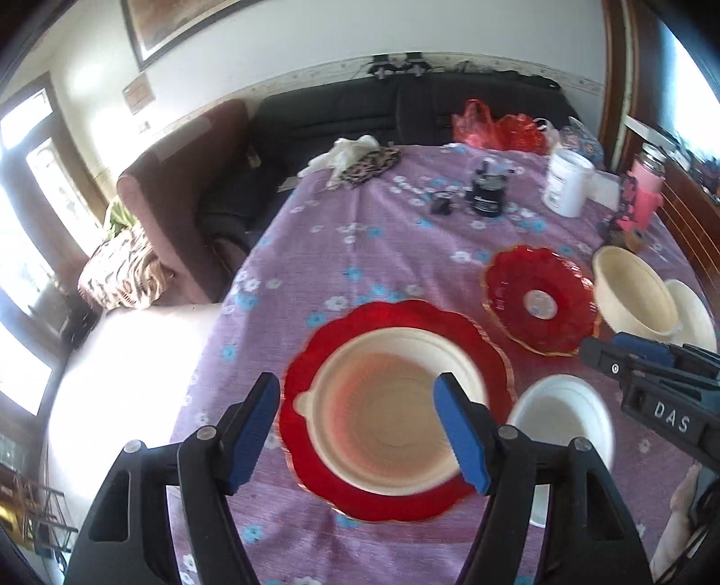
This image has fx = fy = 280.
Tell me the distance between the spot at pixel (301, 324) and the spot at pixel (317, 269). (Unit: m) Return JSON.

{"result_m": 0.090}

Could you tell me how far apart the spot at pixel (362, 76) and the spot at pixel (274, 519) really are (m)? Return JSON.

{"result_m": 1.772}

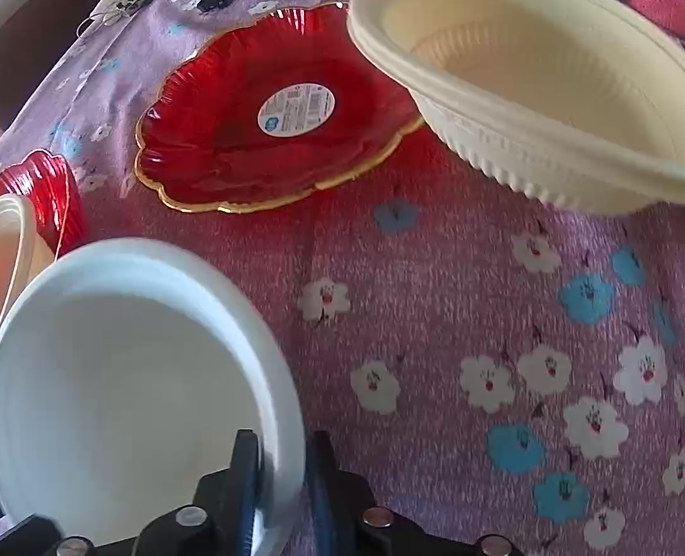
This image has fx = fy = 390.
Tell me the distance between the spot at pixel (129, 232) and the spot at pixel (257, 280). (Unit: m) Return JSON.

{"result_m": 0.089}

Could you tell me how far apart the spot at pixel (430, 396) and the spot at pixel (409, 440) really are (m)? Return JSON.

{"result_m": 0.017}

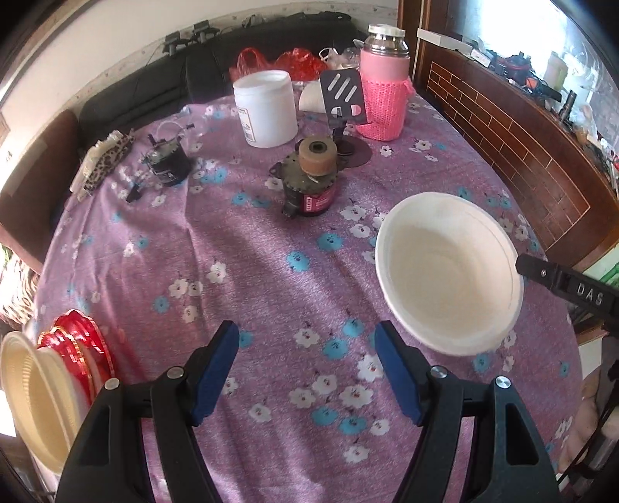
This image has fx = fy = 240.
Tell me the distance between the spot at pixel (371, 411) and the spot at pixel (291, 187). (Unit: m) Return JSON.

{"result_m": 0.218}

Could you tell me how far apart the spot at pixel (186, 330) and the spot at pixel (378, 313) really are (m)? Return JSON.

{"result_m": 0.190}

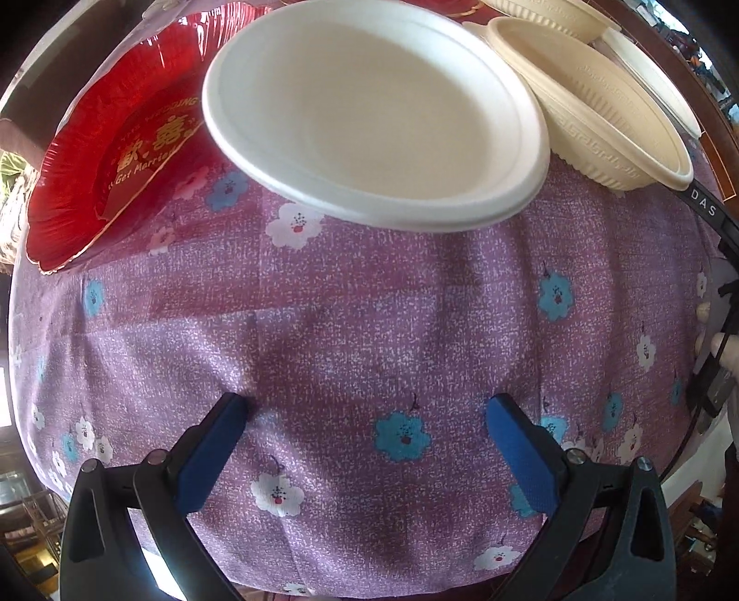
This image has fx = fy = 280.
Tell me the distance between the spot at pixel (184, 416) and the spot at pixel (347, 364). (Unit: m) Return JSON.

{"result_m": 0.081}

Could you tell me how far apart the spot at pixel (152, 420) and the spot at pixel (441, 378) really are (m)? Return JSON.

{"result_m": 0.138}

